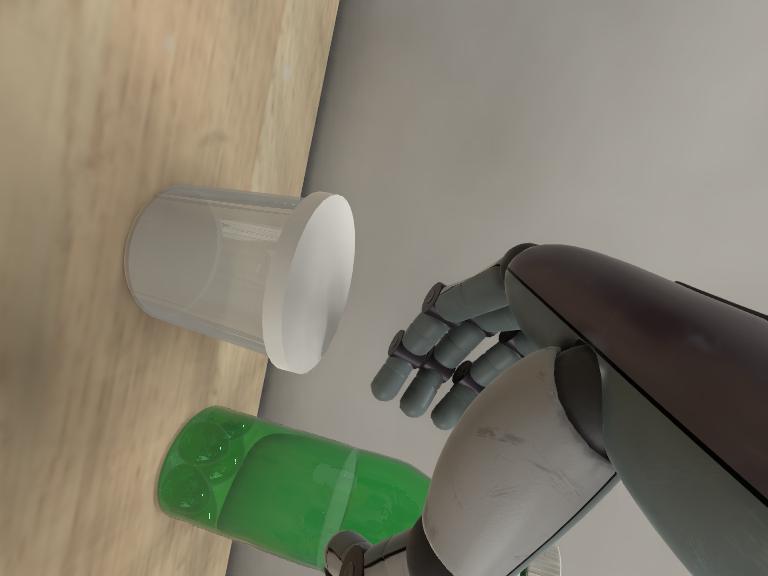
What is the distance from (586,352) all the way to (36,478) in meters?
0.198

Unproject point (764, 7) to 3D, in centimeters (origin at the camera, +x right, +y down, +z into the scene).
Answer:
(24.8, -18.3, 26.9)

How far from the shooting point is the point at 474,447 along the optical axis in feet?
0.276

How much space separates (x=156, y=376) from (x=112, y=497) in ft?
0.193

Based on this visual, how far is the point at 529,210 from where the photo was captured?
298 millimetres

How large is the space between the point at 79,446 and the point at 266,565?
235 mm

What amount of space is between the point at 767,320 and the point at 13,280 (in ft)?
0.650

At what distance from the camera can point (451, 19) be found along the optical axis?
309 mm

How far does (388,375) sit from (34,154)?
154mm

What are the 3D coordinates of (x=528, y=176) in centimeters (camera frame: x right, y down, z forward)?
(10.4, -8.1, 29.8)

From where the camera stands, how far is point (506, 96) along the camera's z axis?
0.301 m

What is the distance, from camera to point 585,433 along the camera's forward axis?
0.074 metres

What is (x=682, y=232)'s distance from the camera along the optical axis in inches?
10.97

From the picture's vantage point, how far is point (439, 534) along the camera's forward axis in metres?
0.090

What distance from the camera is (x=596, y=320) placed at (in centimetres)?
8.0

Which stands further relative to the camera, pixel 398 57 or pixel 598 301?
pixel 398 57

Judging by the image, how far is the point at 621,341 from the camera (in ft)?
0.235

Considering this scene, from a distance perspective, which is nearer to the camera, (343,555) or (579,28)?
(343,555)

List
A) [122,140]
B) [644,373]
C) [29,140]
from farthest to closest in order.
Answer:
[122,140]
[29,140]
[644,373]

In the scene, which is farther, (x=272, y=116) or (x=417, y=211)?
(x=417, y=211)

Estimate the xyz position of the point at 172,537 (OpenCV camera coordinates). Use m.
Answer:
(-0.131, 0.154, 0.255)

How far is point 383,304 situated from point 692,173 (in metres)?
0.230

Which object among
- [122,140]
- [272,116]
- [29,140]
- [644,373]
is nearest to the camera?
[644,373]
